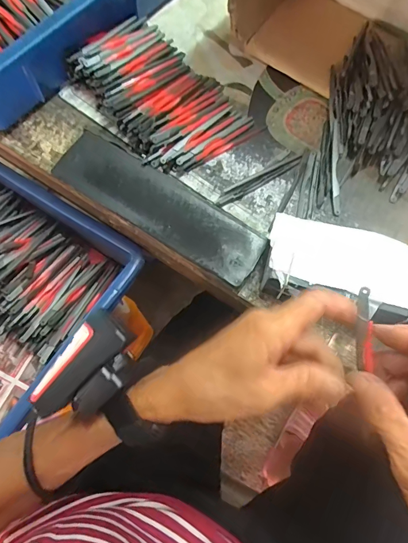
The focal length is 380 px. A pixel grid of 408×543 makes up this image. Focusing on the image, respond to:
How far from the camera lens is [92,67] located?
1.240 ft

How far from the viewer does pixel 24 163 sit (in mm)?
389

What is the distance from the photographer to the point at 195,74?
0.409 meters

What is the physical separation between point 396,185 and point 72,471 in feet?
1.253

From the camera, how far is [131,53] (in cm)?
39.8

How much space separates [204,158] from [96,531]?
1.091 ft

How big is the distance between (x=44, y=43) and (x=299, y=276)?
0.310 meters

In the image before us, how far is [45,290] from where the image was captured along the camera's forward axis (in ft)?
1.363

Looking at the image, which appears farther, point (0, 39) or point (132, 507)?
point (0, 39)

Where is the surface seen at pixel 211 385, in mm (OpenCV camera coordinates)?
(4, 65, 217)

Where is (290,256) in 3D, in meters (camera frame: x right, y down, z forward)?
(0.071, -0.012, 0.310)

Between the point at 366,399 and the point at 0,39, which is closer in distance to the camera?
the point at 366,399

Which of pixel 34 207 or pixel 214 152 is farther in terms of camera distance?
pixel 34 207

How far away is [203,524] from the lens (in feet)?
1.066

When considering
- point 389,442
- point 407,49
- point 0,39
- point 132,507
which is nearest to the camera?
point 389,442

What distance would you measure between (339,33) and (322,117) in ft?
0.400

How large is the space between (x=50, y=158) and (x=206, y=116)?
16.3cm

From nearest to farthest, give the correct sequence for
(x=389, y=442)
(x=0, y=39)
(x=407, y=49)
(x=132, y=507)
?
1. (x=389, y=442)
2. (x=132, y=507)
3. (x=0, y=39)
4. (x=407, y=49)

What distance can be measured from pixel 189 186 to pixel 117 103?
10.9 centimetres

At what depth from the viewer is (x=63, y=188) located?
382 millimetres

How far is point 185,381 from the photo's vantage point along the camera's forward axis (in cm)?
22.4

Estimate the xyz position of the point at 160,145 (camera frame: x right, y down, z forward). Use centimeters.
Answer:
(-4.3, -12.2, 36.7)

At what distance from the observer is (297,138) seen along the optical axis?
1.309ft
